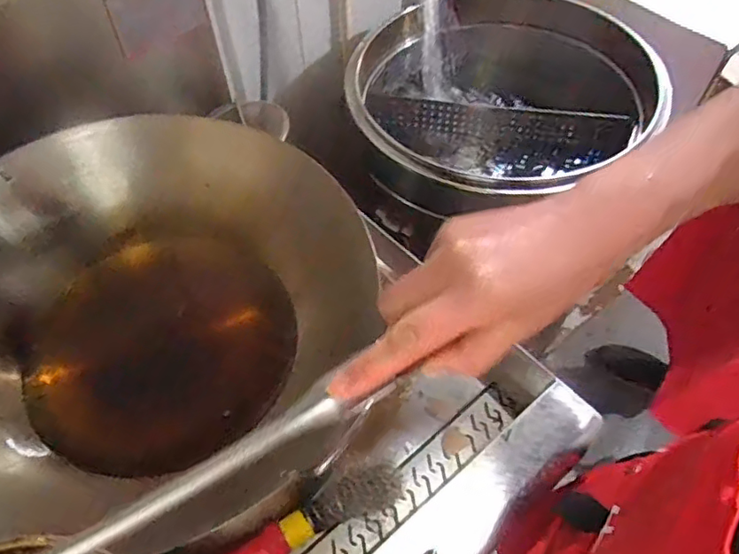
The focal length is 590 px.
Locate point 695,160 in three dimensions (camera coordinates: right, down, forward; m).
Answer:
(0.171, -0.061, 0.321)

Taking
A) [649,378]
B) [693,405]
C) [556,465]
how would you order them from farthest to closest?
1. [649,378]
2. [693,405]
3. [556,465]

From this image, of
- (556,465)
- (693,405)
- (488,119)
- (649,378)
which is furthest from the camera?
(649,378)

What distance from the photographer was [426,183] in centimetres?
93.8

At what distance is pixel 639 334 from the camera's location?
1676 millimetres

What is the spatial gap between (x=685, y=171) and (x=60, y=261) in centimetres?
60.8

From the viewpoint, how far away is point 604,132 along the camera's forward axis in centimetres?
108.5

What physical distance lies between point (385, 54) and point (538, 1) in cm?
32.0

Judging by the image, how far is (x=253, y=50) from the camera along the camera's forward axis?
1087 mm

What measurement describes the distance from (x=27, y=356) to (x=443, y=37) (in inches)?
37.12

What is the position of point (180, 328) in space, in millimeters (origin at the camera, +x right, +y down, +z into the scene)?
(-243, 66, 737)

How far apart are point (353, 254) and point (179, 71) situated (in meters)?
0.516

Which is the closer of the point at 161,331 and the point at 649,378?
the point at 161,331

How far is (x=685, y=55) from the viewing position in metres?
1.153

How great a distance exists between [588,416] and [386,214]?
0.503 metres

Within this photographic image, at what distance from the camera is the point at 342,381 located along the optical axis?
0.939 feet

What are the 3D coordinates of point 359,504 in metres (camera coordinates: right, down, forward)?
(-0.013, 0.258, 0.658)

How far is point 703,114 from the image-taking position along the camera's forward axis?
1.113ft

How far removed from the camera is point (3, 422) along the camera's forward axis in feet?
2.050

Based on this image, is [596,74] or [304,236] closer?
[304,236]

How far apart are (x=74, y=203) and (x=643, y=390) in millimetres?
1460

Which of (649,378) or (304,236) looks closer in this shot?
(304,236)

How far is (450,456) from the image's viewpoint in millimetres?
734
